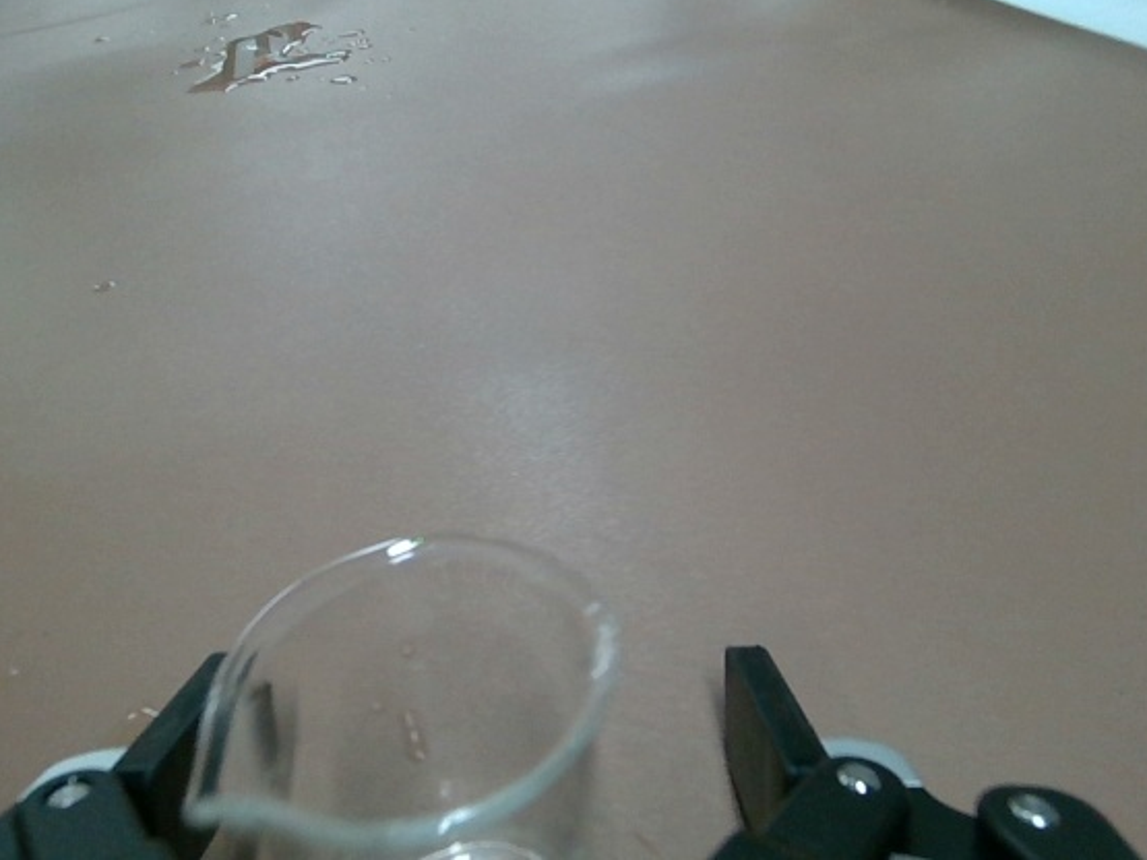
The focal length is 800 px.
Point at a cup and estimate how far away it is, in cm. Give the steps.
Location: (406, 710)
Edges: (209, 698), (606, 698)
Size in pixels = 606 - 209 = 397 px
True size ≈ 7.4 cm
Depth = focal length · true size / size in pixels = 800 · 7.4 / 397 = 14.9 cm
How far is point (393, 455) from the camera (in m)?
0.224
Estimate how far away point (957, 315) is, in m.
0.237
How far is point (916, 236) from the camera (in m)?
0.273
